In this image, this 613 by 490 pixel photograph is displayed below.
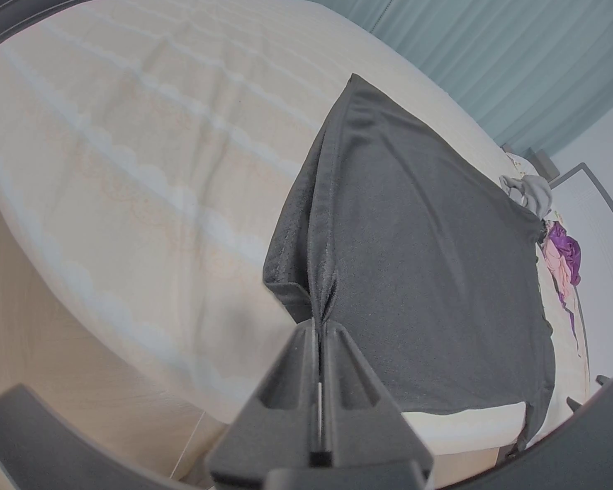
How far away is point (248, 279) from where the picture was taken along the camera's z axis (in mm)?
126

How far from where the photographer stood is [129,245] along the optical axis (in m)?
0.103

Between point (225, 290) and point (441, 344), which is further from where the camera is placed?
point (441, 344)

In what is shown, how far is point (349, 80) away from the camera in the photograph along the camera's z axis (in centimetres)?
29.0

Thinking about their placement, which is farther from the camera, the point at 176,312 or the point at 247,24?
the point at 247,24

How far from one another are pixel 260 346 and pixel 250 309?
0.070ft

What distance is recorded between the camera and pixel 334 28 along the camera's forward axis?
49.3cm

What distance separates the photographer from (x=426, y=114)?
1.368 ft

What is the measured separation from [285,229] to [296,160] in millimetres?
70

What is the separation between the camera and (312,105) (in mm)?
222

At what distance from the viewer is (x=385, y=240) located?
179mm

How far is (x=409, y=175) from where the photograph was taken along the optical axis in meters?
0.237

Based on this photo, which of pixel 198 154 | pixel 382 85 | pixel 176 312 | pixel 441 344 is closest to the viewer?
pixel 176 312

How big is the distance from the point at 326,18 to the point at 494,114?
4.577 feet

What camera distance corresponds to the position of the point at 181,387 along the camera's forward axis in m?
0.096

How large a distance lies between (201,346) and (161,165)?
11.7cm

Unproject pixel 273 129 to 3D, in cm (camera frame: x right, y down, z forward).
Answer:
(-3.2, -10.6, 18.0)

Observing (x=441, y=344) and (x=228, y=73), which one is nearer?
(x=441, y=344)

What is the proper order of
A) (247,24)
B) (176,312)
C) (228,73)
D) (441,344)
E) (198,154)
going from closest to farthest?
(176,312), (198,154), (441,344), (228,73), (247,24)

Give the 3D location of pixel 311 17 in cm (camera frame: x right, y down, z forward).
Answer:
(0.3, -73.4, 46.8)

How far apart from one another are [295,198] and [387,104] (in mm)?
276

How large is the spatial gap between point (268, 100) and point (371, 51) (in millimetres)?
635

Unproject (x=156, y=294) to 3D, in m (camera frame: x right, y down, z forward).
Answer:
(-0.080, 0.028, 0.103)
